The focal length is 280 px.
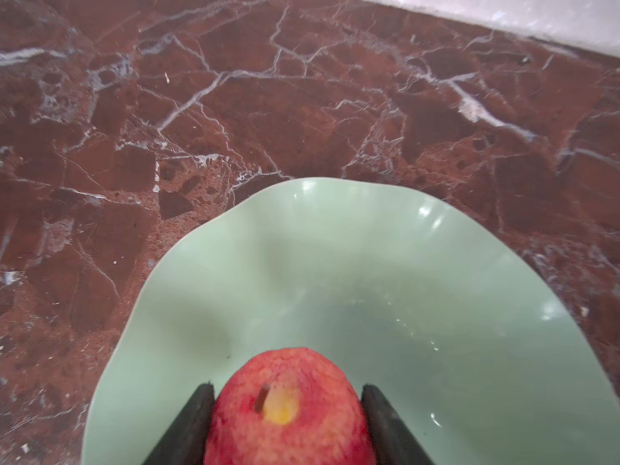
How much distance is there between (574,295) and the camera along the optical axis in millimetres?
212

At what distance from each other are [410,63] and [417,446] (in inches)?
11.64

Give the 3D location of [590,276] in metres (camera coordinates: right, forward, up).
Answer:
(0.196, 0.217, -0.029)

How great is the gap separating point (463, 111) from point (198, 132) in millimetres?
233

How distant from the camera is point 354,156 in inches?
9.45

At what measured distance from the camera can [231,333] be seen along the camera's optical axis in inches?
6.64

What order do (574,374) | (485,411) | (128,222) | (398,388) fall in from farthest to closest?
(128,222) > (398,388) > (485,411) > (574,374)

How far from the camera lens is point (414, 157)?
0.243 meters

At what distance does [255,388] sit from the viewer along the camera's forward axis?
83mm

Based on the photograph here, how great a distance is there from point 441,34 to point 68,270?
385mm

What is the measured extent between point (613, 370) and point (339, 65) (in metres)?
0.294

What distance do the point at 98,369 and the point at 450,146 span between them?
30.8 centimetres

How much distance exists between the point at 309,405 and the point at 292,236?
0.311ft

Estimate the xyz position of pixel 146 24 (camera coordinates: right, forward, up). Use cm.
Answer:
(-17.1, 28.0, 20.3)

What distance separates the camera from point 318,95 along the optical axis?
0.260 metres

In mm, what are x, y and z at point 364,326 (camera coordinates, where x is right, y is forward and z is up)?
(34, 185, -57)

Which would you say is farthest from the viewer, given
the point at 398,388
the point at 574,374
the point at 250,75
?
the point at 250,75

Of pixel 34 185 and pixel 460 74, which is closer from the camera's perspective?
pixel 34 185

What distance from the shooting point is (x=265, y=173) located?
0.230 m

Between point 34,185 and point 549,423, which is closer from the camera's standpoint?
point 549,423

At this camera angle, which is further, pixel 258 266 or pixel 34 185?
pixel 34 185

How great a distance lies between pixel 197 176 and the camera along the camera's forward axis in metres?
0.225

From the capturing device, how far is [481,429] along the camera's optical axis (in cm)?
15.6
